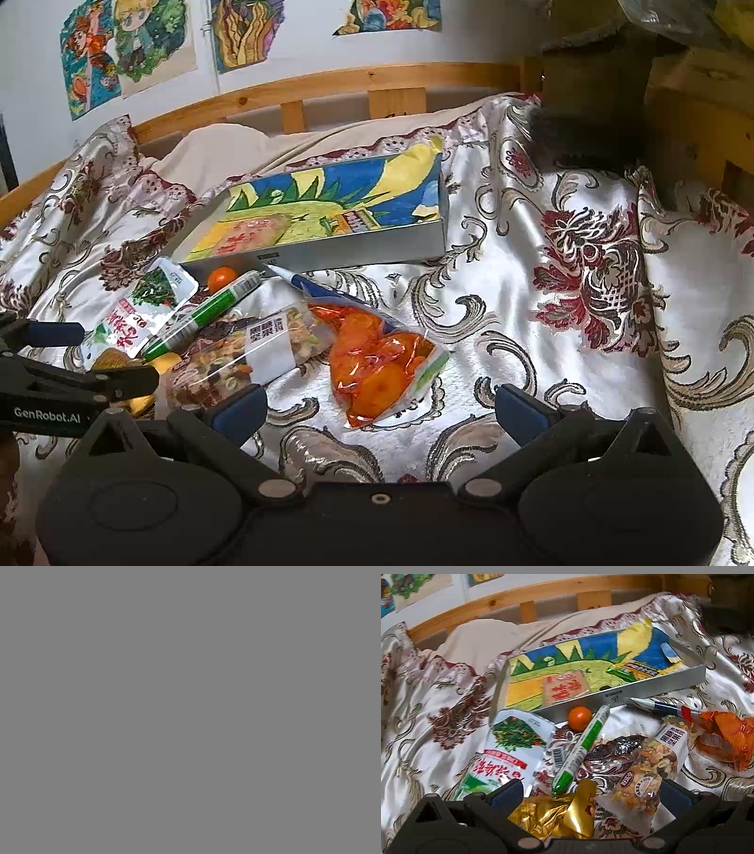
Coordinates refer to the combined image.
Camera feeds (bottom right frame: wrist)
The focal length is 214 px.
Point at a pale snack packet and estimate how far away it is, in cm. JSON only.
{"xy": [565, 687], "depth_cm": 33.5}
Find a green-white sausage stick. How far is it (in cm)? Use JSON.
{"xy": [583, 748], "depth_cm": 24.4}
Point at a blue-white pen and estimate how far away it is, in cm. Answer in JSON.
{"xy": [656, 705], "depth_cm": 26.3}
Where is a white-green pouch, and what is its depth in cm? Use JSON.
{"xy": [510, 754], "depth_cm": 23.4}
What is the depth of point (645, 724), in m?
0.281
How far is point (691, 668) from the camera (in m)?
0.295
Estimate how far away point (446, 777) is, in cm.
23.5
